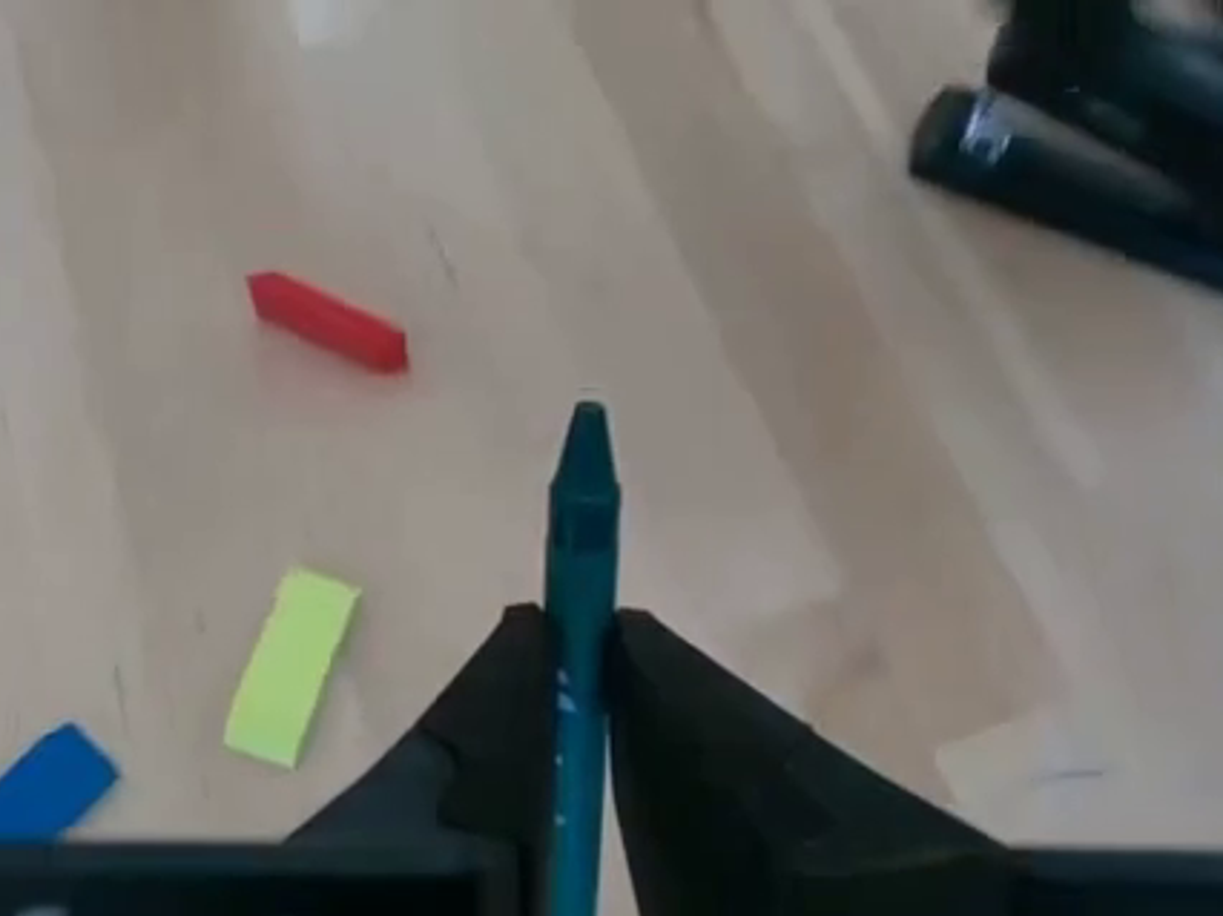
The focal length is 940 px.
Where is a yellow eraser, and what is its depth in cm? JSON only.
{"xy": [314, 607], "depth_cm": 24.8}
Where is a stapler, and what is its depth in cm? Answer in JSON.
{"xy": [1187, 142], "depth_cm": 26.8}
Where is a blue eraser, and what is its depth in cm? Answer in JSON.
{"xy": [58, 779], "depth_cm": 23.3}
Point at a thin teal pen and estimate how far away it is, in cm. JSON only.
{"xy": [587, 498], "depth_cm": 10.2}
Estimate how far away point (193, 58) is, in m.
0.319
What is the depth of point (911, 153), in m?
0.314
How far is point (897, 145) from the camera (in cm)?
31.8
